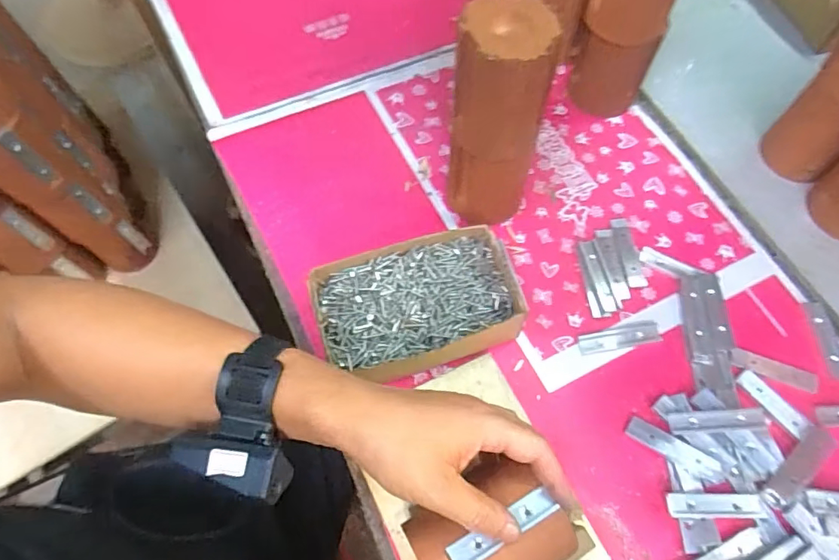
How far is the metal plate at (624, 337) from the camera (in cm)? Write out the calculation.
Edge pixels: (579, 350), (658, 327)
Physical span ≈ 7.9 cm
Apparent span = √((658 - 579)² + (350 - 327)²) = 82 px
Focal length ≈ 520 px
Depth = focal length × physical span / apparent span = 520 × 7.9 / 82 = 50.1 cm
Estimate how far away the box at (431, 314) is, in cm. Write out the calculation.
Edge pixels: (320, 339), (518, 282)
Physical span ≈ 18.7 cm
Apparent span = √((518 - 320)² + (339 - 282)²) = 206 px
Depth = focal length × physical span / apparent span = 520 × 18.7 / 206 = 47.2 cm
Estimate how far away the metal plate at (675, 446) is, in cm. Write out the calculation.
Edge pixels: (626, 425), (723, 479)
Physical span ≈ 9.5 cm
Apparent span = √((723 - 626)² + (479 - 425)²) = 111 px
Depth = focal length × physical span / apparent span = 520 × 9.5 / 111 = 44.5 cm
